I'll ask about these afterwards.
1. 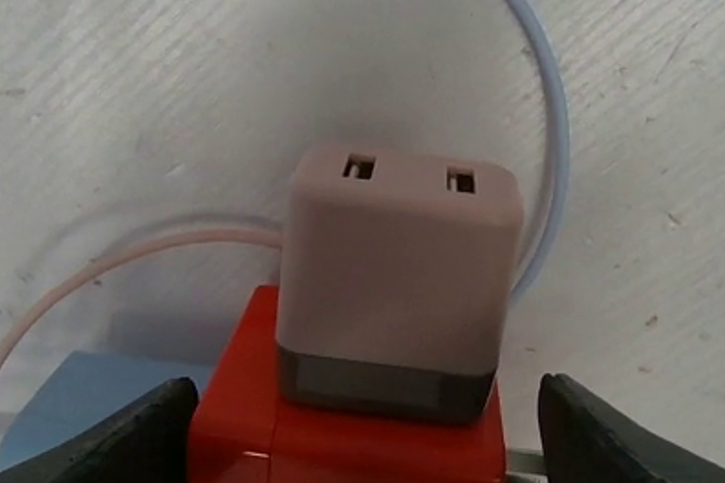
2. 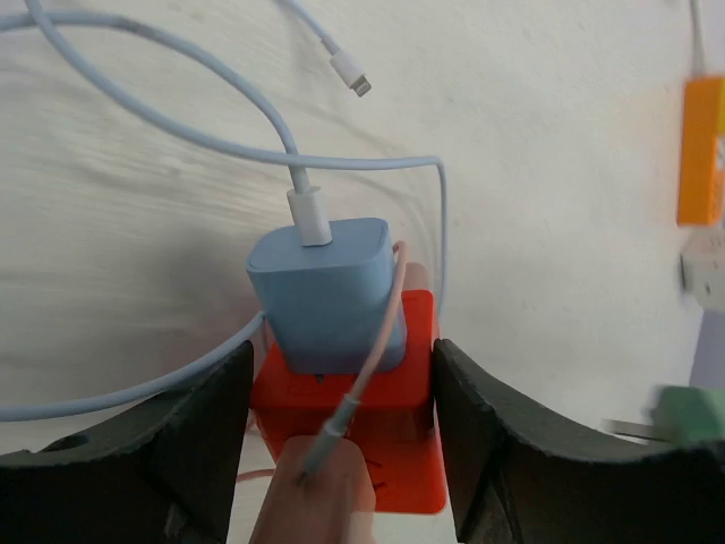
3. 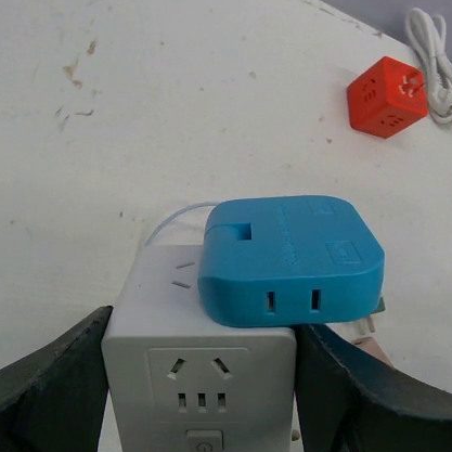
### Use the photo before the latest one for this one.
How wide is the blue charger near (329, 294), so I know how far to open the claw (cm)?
3.7 centimetres.

